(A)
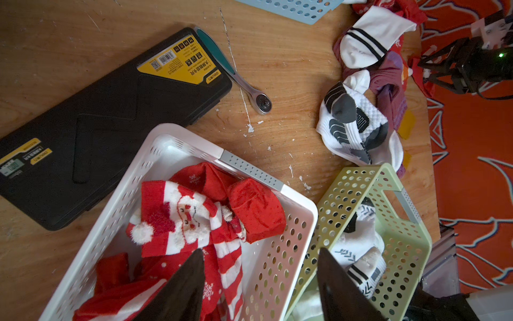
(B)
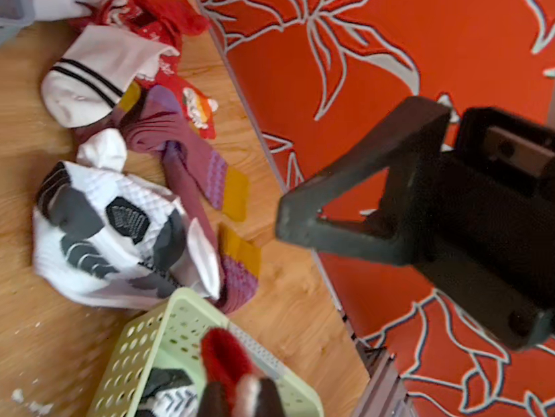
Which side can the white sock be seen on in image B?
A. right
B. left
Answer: B
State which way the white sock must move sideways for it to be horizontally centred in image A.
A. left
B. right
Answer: A
